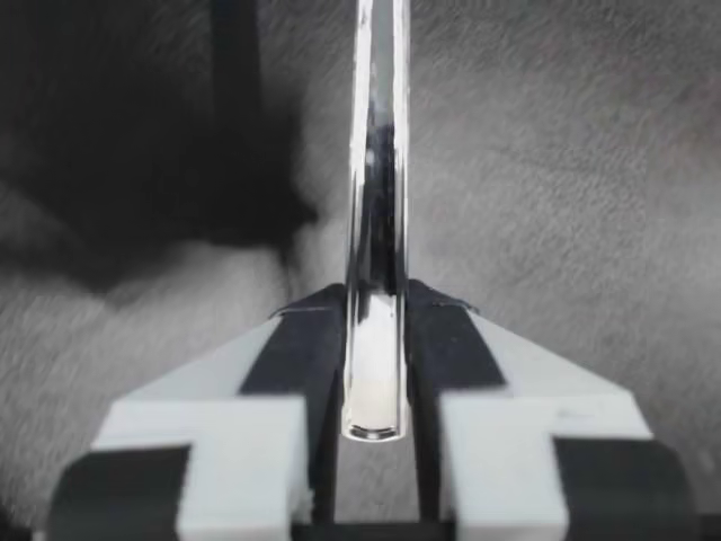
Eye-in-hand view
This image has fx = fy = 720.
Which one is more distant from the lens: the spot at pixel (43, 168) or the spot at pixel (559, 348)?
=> the spot at pixel (559, 348)
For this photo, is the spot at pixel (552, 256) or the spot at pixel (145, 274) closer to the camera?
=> the spot at pixel (145, 274)
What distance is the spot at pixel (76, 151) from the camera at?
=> 16.5 cm
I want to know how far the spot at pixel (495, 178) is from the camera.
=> 20.0 cm
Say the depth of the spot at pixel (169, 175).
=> 17.3 cm
